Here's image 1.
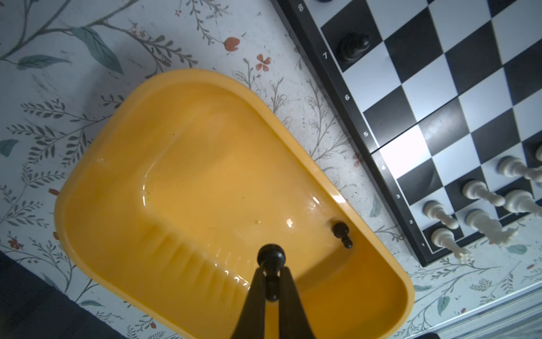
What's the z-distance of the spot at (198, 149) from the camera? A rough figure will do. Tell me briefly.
Estimated at 166 mm.
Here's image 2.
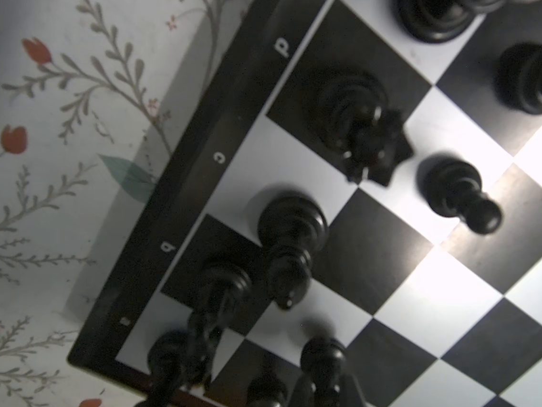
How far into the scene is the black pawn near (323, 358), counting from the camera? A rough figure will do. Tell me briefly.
Estimated at 97 mm.
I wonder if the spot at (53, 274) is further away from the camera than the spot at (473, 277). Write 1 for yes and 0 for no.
1
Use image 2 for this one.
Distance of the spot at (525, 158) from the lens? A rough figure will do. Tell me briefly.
Roughly 81 mm.
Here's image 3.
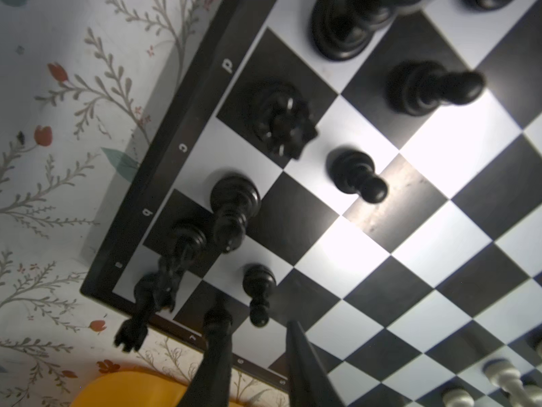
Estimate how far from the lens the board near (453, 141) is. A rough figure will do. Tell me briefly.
91 mm or so.
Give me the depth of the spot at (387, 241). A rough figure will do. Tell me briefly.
107 mm, roughly.
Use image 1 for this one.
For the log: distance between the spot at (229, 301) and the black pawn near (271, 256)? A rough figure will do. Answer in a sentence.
It comes to 139 mm.
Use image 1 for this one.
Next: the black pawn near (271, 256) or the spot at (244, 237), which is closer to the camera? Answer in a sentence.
That would be the black pawn near (271, 256).
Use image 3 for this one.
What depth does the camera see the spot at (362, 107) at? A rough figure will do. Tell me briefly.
Estimated at 84 mm.
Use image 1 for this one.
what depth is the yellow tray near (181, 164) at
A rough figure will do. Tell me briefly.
Somewhere near 170 mm.
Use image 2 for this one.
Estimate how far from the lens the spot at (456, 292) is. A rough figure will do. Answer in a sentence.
It's roughly 99 mm from the lens.
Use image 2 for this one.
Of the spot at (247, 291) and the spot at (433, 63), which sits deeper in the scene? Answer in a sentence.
The farther one is the spot at (247, 291).
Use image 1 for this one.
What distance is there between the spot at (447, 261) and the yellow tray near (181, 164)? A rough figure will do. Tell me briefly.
305 mm
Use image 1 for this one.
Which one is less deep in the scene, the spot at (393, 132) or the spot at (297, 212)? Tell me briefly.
Should be the spot at (393, 132).
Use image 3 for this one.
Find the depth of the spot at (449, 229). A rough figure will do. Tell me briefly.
Approximately 106 mm.
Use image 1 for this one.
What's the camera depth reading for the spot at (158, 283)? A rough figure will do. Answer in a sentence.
I'd say 159 mm.
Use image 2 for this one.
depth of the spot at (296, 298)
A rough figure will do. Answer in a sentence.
It's 68 mm away.
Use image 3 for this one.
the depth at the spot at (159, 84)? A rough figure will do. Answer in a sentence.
The camera is 92 mm from the spot at (159, 84).
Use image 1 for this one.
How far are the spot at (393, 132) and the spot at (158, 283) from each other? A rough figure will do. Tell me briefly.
Around 225 mm.
